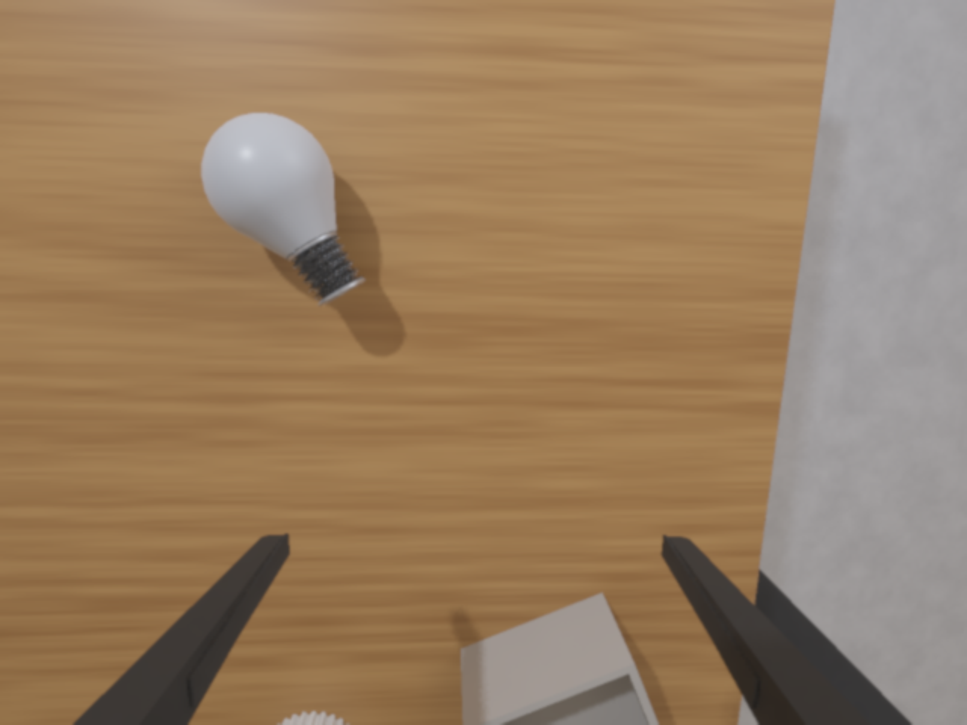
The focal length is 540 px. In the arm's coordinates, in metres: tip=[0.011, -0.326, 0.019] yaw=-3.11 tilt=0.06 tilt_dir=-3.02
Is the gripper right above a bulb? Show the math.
Bulb: at (280, 197)
Spot straight below the gripper: (465, 433)
Error right in the picture ≈ -0.051 m
Error up in the picture ≈ 0.078 m
Picture right, in the arm's axes = (cos(yaw), sin(yaw)) = (cos(-3.11), sin(-3.11)) = (-1.000, -0.032)
Picture up, in the arm's axes = (-sin(yaw), cos(yaw)) = (0.032, -1.000)
Move = error right × picture right + error up × picture up = -0.051 × (-1.000, -0.032) + 0.078 × (0.032, -1.000) = (0.053, -0.076) m
New position = tip + move = (0.011, -0.326) + (0.053, -0.076) = (0.064, -0.402) m
Distance to move = √(0.053² + (-0.076)²) = 0.093 m
Lined up (within 0.02 m)? 0.093 ≥ 0.02, so no
